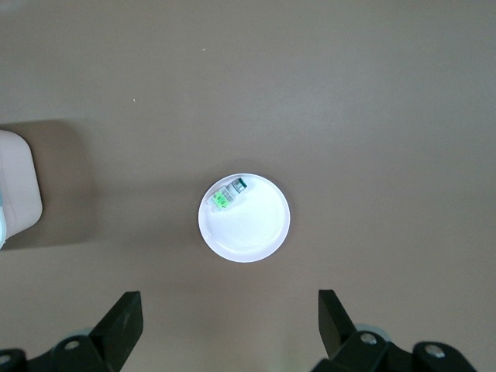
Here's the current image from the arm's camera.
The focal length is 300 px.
> Tell me how wide the pink plate is. In centimetres, please.
19 cm.
> the depth at the pink plate? In centimetres, please.
62 cm.
> Distance from the box near x=16, y=186 to the pink plate near x=256, y=224? In centimetres, please.
45 cm.
